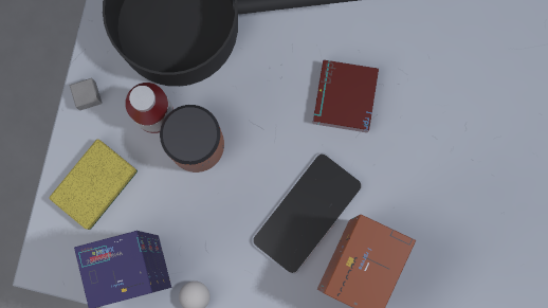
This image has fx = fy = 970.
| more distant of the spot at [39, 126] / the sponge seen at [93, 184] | The spot at [39, 126] |
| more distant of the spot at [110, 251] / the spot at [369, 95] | The spot at [369, 95] |
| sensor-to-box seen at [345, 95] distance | 1.26 metres |
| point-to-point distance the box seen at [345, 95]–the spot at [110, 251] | 0.39 metres |
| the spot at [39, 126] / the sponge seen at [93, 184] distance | 0.80 metres |
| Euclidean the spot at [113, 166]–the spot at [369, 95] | 0.34 metres |
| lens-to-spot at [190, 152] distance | 1.17 metres |
